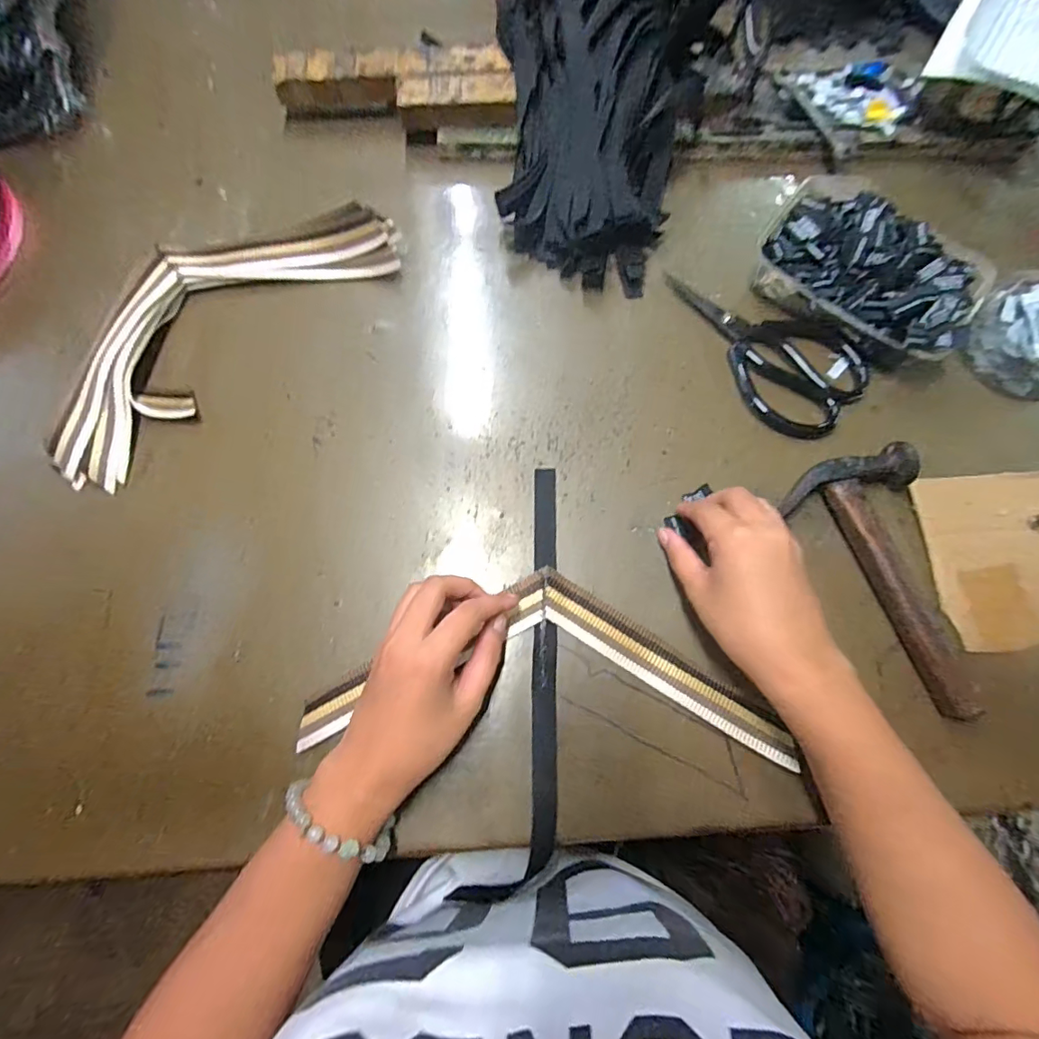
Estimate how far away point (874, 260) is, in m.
0.389
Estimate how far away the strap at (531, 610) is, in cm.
34.0
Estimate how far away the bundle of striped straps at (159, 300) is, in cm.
40.4
